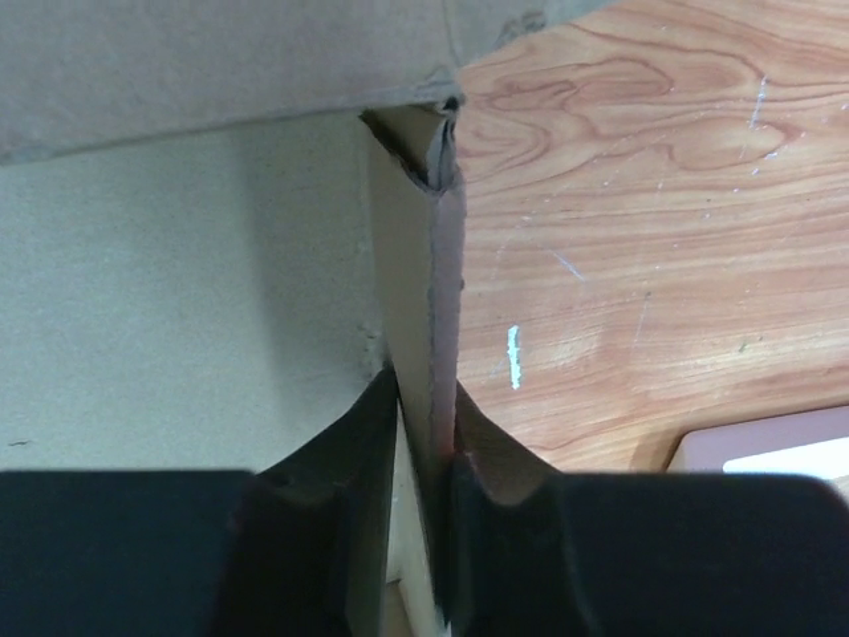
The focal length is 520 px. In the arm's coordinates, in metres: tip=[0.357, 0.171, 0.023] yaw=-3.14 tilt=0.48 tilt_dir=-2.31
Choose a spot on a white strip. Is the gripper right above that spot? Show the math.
White strip: pixel (824, 461)
Going straight down, the gripper lands at: (395, 376)
Offset right in the image ≈ 0.204 m
Offset up in the image ≈ -0.086 m
Image right, in the arm's axes = (cos(yaw), sin(yaw)) = (cos(-3.14), sin(-3.14)) = (-1.000, -0.002)
Image up, in the arm's axes = (-sin(yaw), cos(yaw)) = (0.002, -1.000)
Move = offset right · image right + offset up · image up = 0.204 · (-1.000, -0.002) + (-0.086) · (0.002, -1.000) = (-0.204, 0.086) m
Target = tip + move = (0.357, 0.171) + (-0.204, 0.086) = (0.153, 0.257) m
Length of the move = √((-0.204)² + 0.086²) = 0.221 m
Lined up (within 0.02 m)? 0.221 ≥ 0.02, so no
